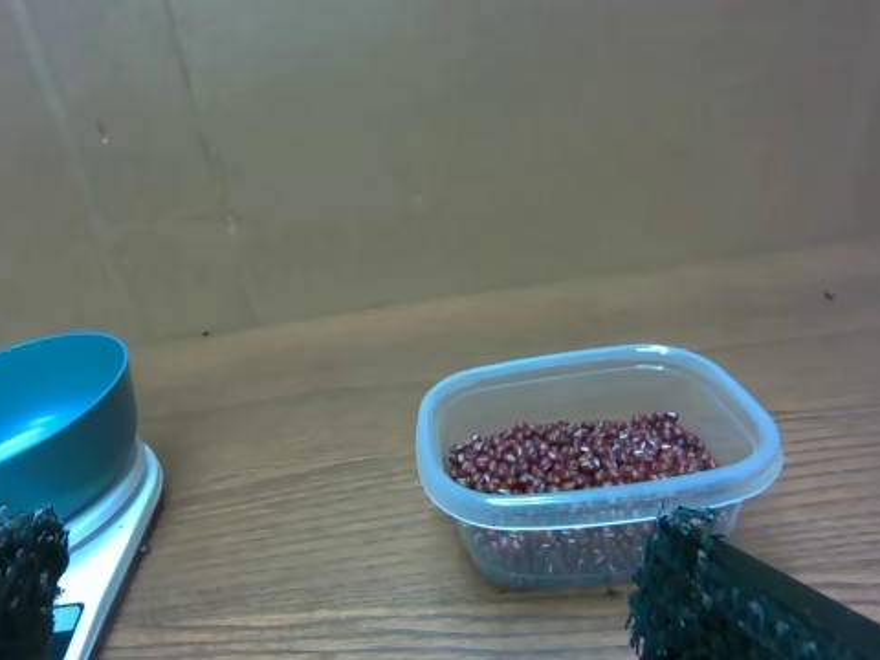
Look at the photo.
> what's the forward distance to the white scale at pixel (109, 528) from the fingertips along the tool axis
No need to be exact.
20 centimeters.
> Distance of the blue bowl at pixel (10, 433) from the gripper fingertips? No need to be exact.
42 centimeters.
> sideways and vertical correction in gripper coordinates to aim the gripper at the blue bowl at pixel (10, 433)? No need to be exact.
25 centimeters left, 18 centimeters down.
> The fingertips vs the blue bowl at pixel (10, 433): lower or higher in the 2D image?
Lower.
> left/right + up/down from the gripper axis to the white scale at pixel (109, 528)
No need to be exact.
15 centimeters left, 19 centimeters down.
